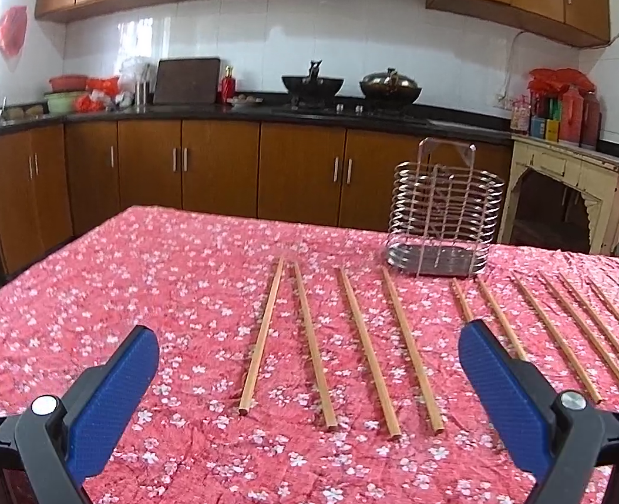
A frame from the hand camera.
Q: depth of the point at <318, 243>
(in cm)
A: 51.5 centimeters.
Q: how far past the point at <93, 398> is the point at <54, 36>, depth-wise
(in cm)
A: 163.3 centimeters.
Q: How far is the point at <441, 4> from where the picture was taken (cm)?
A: 153.0 centimeters.
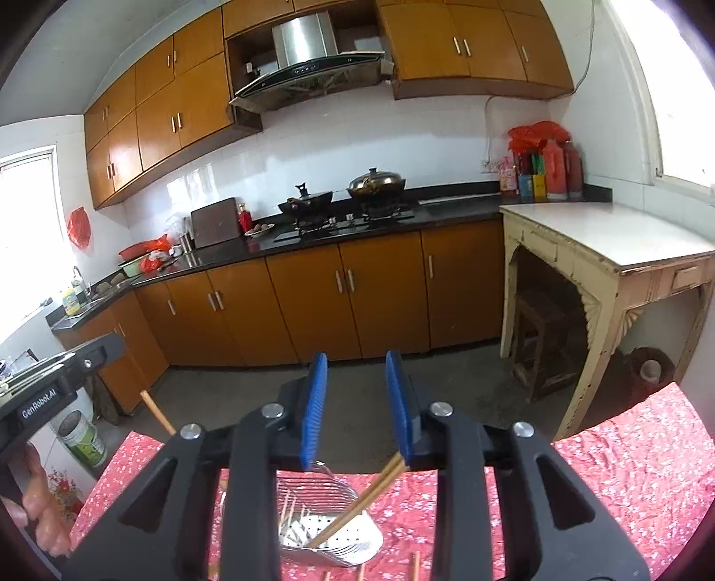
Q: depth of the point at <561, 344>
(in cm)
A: 106.6 centimeters.
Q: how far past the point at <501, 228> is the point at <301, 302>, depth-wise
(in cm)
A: 24.3 centimeters.
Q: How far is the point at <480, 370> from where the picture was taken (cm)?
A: 123.6 centimeters.
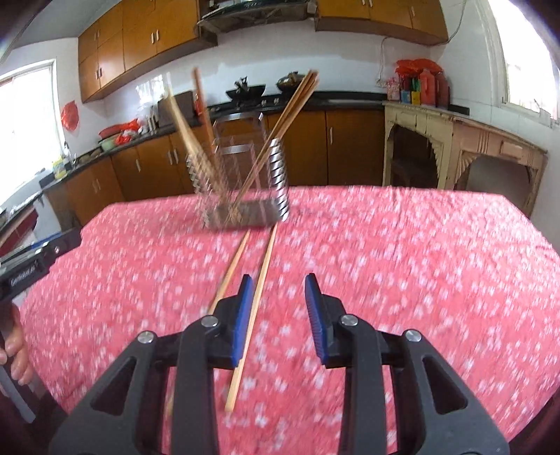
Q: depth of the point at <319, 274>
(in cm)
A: 24.0 centimeters.
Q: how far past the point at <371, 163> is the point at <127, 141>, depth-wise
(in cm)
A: 24.9 centimeters.
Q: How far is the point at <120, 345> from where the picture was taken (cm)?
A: 16.5 centimeters.
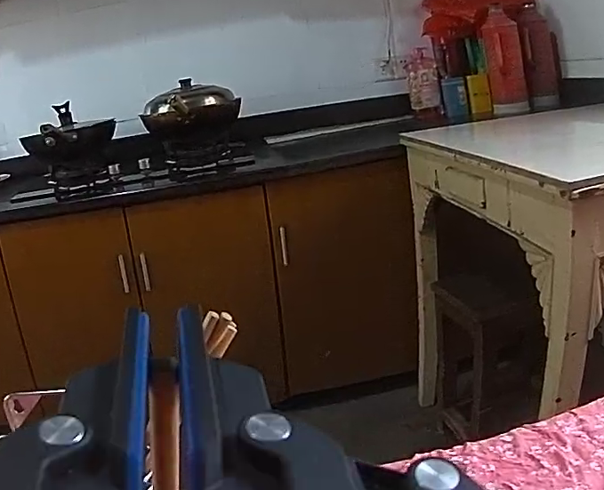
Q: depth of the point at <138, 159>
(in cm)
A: 159.4 centimeters.
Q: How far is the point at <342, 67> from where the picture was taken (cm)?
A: 188.5 centimeters.
